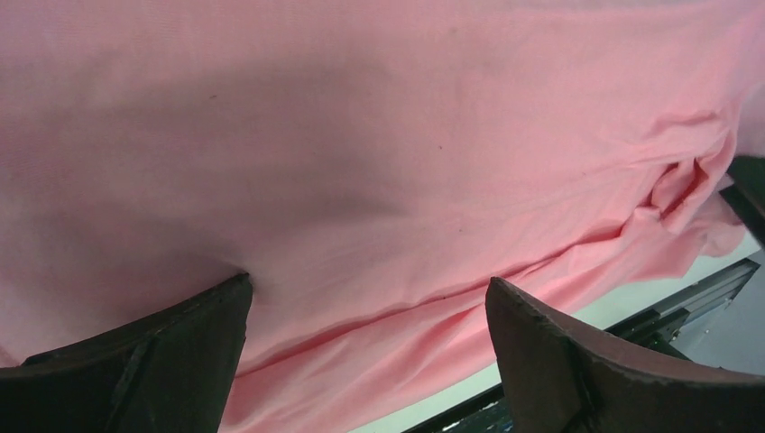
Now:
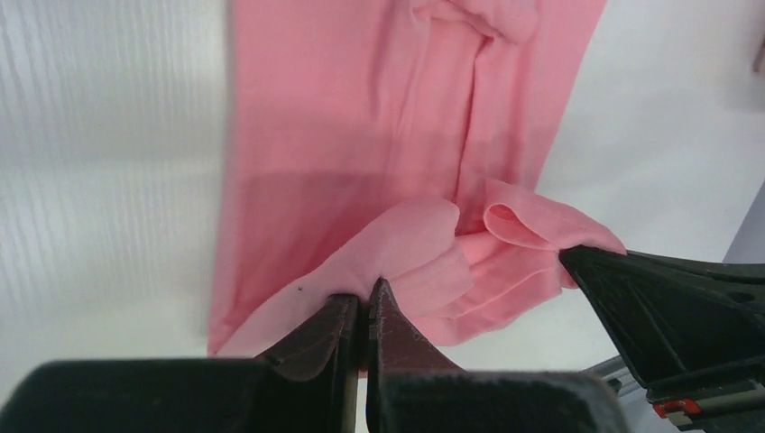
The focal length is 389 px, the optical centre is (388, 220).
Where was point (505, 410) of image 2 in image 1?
on the gripper
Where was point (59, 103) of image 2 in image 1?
out of view
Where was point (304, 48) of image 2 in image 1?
out of view
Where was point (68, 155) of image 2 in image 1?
out of view
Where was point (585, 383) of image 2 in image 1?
on the gripper
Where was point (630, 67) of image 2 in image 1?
out of view
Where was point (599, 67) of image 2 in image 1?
out of view
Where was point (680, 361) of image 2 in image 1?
out of view
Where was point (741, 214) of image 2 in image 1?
out of view
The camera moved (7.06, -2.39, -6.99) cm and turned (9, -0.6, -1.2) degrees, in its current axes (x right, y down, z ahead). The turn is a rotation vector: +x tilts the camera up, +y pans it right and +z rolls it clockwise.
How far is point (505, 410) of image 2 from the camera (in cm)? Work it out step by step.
Same point in image 1: it moves with the camera, so can't triangulate
Depth by eye ≈ 3.0 cm
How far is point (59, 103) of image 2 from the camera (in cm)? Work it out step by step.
Same point in image 1: out of view, so can't triangulate
Depth by eye ≈ 15.3 cm
